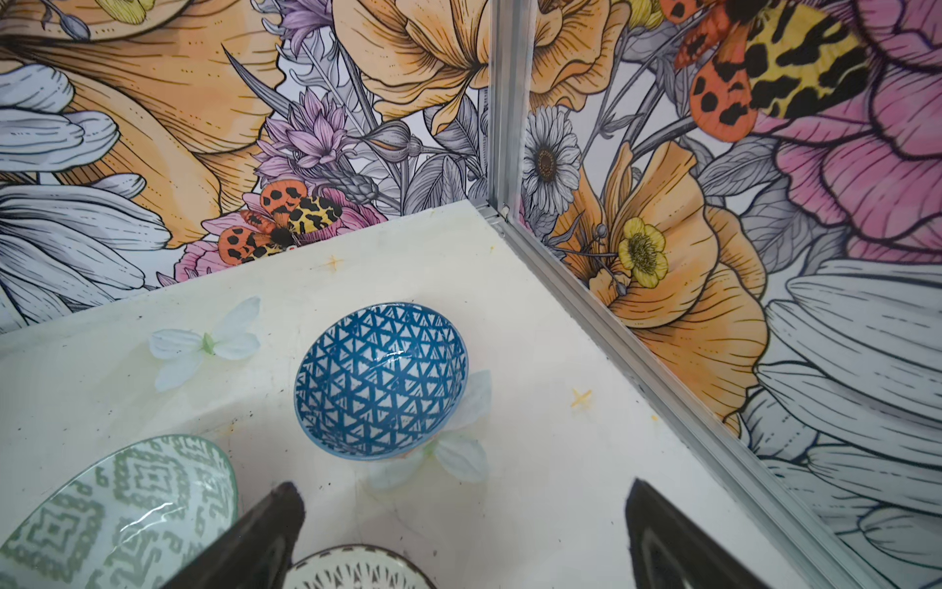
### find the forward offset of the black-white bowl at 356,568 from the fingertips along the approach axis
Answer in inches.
about 1.1in

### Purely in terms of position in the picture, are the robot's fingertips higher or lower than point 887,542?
higher

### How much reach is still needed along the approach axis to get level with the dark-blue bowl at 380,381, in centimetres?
about 15.5cm

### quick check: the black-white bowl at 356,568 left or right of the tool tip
left

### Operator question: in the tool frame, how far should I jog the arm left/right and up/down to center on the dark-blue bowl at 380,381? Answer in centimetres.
7.0cm left, then 8.4cm down

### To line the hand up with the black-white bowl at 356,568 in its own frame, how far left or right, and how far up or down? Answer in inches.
2.1in left, then 3.6in down

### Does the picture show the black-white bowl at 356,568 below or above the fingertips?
below

